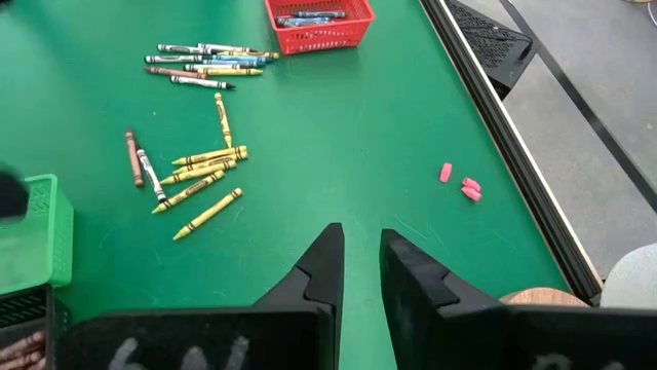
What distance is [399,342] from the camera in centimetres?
8.3

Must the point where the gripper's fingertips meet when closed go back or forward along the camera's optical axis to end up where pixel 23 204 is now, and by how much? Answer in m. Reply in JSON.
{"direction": "forward", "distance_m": 0.074}

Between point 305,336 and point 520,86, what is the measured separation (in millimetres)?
2093

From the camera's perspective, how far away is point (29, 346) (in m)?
0.306

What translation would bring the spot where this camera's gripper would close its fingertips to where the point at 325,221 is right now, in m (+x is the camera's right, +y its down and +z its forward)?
(-0.020, 0.031, 0.290)

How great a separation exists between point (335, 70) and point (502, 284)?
37.3cm

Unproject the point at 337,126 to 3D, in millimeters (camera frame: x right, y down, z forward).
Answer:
(4, -73, 465)

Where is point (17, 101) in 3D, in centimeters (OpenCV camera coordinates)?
(-41.7, -10.3, 43.3)

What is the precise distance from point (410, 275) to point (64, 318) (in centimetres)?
37.5

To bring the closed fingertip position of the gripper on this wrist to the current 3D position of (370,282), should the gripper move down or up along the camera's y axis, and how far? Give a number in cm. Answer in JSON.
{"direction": "down", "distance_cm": 9.6}

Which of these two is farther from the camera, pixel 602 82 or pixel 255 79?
pixel 602 82

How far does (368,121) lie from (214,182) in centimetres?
22.3

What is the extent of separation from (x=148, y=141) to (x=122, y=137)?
0.111 ft

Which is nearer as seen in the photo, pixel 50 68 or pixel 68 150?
pixel 68 150

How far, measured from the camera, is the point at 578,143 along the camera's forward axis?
164.9 cm

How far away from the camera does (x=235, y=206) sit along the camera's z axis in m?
0.397

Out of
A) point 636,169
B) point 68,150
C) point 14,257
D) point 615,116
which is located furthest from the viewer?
point 615,116

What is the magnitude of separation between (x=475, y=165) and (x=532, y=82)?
1.712m

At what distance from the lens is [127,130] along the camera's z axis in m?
0.429

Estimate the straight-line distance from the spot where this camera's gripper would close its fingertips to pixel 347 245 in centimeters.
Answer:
28.5

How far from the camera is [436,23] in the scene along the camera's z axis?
0.587 meters

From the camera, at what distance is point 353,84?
504 millimetres

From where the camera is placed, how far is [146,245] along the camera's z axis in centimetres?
36.6

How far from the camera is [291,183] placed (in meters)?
0.418

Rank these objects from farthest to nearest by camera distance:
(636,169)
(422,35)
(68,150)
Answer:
(636,169) → (422,35) → (68,150)

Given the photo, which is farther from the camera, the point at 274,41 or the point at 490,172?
the point at 274,41

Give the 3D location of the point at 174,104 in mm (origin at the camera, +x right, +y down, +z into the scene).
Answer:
(-220, -103, 455)
